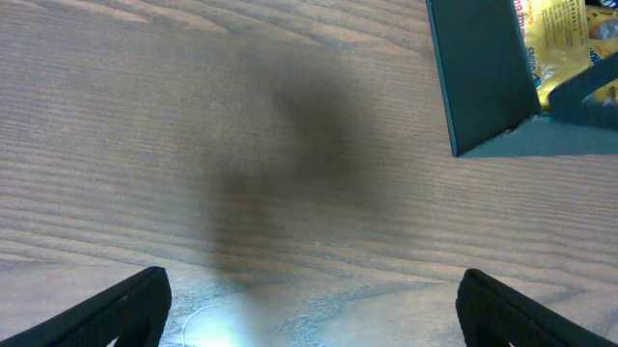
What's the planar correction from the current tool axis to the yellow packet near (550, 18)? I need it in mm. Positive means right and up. 150, 74
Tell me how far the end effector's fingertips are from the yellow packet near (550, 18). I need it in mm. 223
